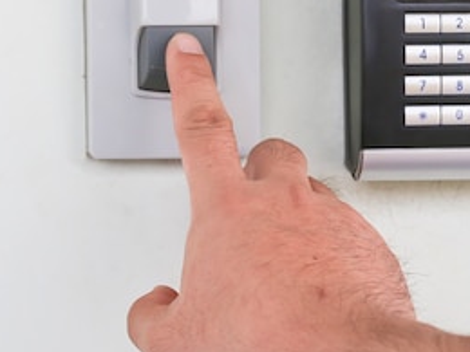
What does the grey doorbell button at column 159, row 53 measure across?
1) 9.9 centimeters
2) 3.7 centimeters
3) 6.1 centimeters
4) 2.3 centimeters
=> 2) 3.7 centimeters
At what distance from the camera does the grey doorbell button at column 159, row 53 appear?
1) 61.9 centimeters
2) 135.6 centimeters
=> 1) 61.9 centimeters
